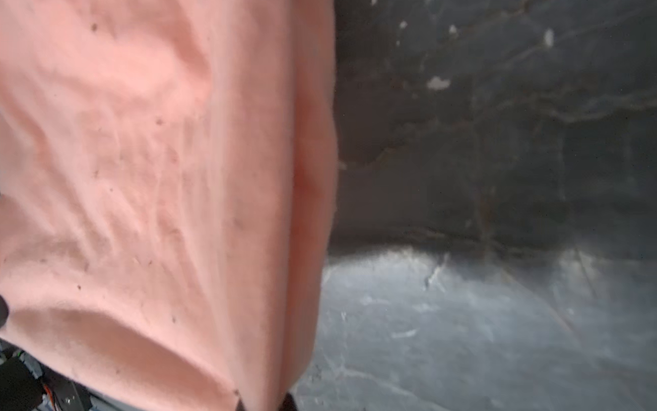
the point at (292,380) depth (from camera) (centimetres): 8.2
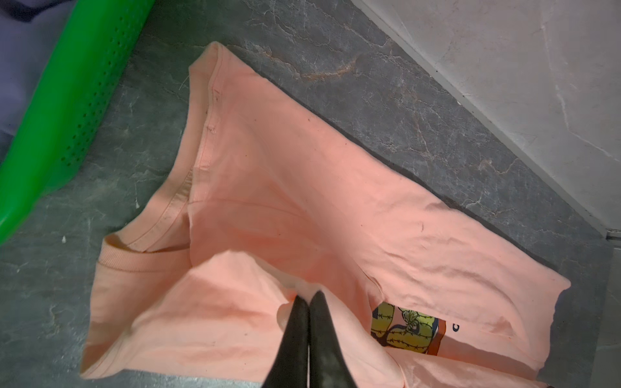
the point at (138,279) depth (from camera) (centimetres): 18.0
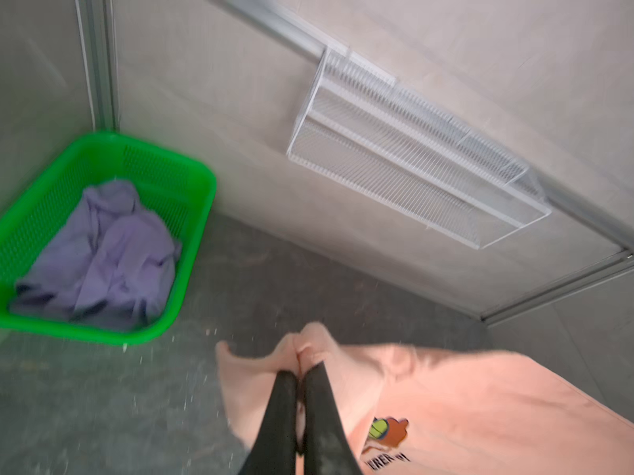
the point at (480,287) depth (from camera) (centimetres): 84.0
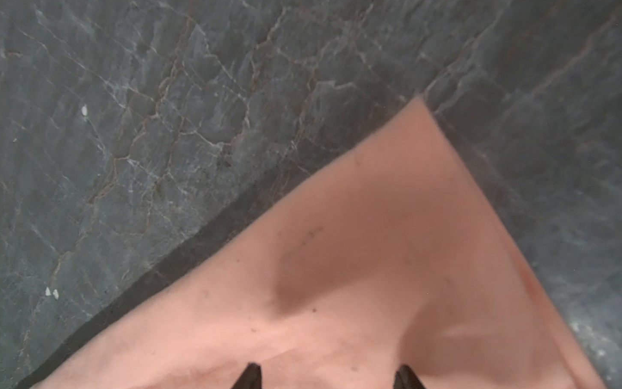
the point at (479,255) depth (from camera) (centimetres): 8.6
